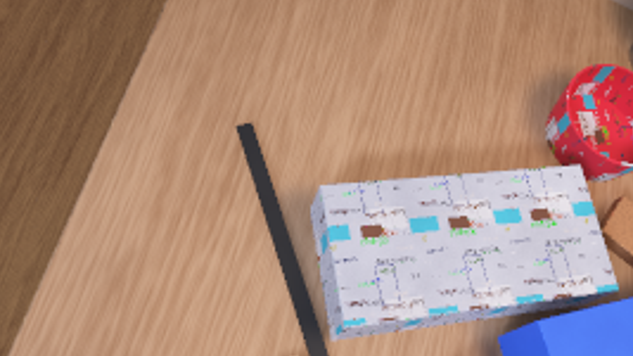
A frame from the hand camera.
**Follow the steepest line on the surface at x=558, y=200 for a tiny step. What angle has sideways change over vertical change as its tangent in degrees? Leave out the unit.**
90

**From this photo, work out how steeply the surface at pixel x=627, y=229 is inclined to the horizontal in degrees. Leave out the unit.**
1

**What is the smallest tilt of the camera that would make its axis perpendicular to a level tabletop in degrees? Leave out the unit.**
26

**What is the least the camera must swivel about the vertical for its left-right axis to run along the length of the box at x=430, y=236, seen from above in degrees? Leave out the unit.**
9

